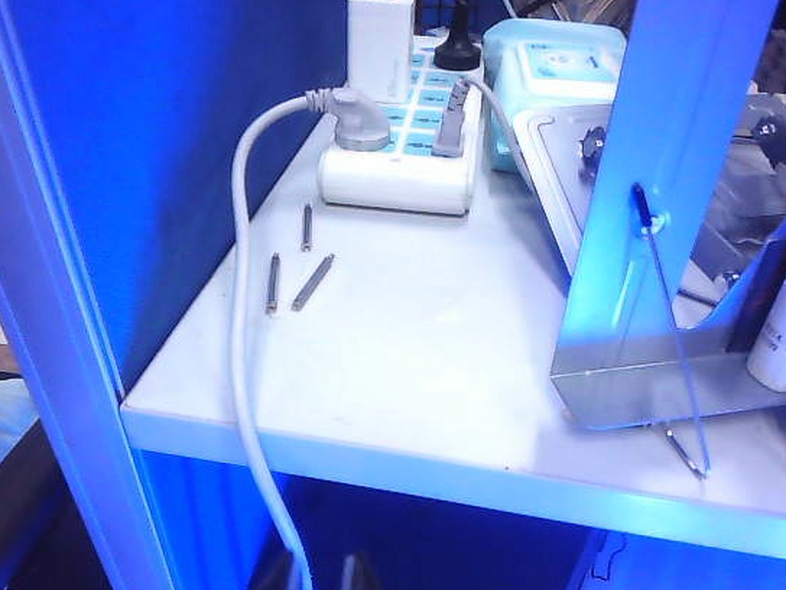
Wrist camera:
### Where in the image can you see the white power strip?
(406, 140)

